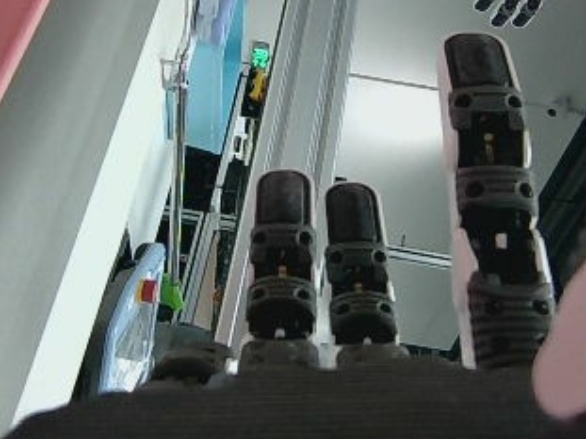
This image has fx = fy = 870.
Give me the depth of the spot at (517, 283). Answer in inches.
Answer:
~7.6 in
What's the camera's distance to the spot at (515, 336) in inches?
Answer:
~7.3 in
depth of the spot at (492, 358)
Answer in inches.
Answer:
~7.4 in
whats closer to the camera the spot at (487, 191) or the spot at (449, 400)
Answer:
the spot at (449, 400)
Is the spot at (560, 424) or the spot at (522, 291) the nearer one?
Answer:
the spot at (560, 424)
How long would a straight line from the spot at (517, 283) to the spot at (449, 400) be in inches?
Answer:
~3.7 in
